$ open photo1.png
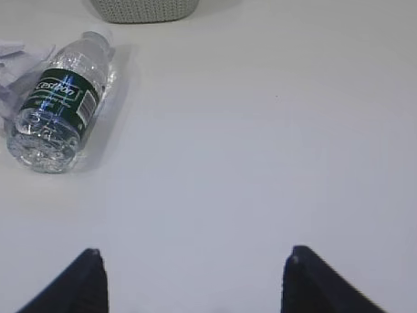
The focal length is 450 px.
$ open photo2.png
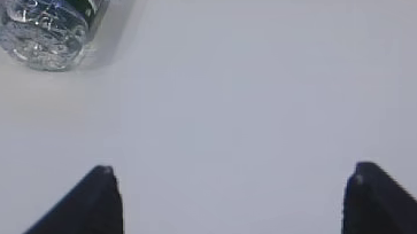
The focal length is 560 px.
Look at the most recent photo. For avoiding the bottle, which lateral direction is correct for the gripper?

right

